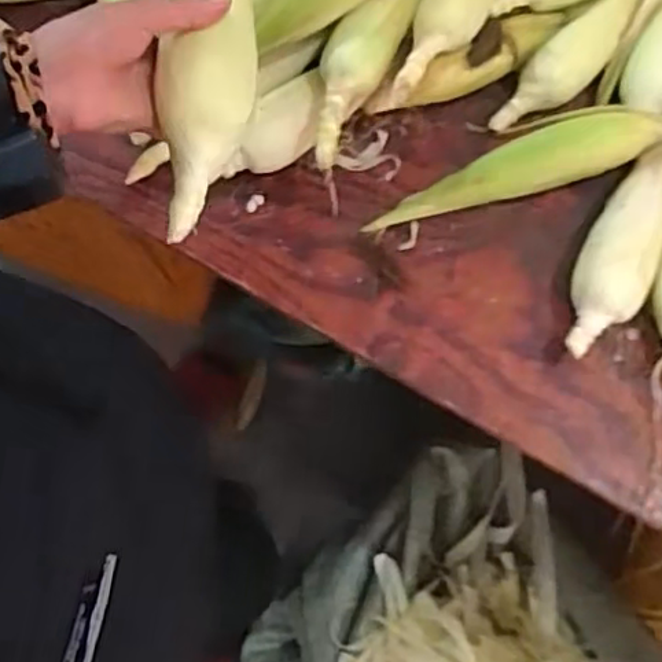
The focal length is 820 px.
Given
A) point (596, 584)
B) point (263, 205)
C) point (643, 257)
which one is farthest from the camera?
point (596, 584)

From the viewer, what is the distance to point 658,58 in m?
0.743

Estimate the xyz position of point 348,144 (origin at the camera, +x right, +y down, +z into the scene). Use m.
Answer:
(0.016, -0.174, 0.755)

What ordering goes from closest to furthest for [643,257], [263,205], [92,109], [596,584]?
[92,109] → [643,257] → [263,205] → [596,584]

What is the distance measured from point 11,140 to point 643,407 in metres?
0.529

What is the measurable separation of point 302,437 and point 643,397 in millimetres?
841

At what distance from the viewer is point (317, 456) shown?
1476 millimetres

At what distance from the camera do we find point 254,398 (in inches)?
56.00

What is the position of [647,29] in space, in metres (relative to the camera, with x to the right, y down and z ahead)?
(0.289, -0.276, 0.746)

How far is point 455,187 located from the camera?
0.715 metres

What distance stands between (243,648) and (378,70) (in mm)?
834

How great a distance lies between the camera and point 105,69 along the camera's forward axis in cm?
42.0

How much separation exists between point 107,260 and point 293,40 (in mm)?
603

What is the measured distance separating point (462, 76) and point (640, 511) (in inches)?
15.45

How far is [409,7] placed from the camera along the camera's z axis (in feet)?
2.281

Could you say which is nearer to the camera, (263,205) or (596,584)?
(263,205)

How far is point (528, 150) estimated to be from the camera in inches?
27.90

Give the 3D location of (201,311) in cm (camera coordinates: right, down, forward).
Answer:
(-21.1, -3.4, 132.9)

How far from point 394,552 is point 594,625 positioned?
261mm

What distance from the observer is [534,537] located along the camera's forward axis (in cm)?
112.2

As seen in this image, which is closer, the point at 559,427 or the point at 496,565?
the point at 559,427

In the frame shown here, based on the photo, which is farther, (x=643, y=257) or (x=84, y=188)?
(x=84, y=188)

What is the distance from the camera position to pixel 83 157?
2.464 ft
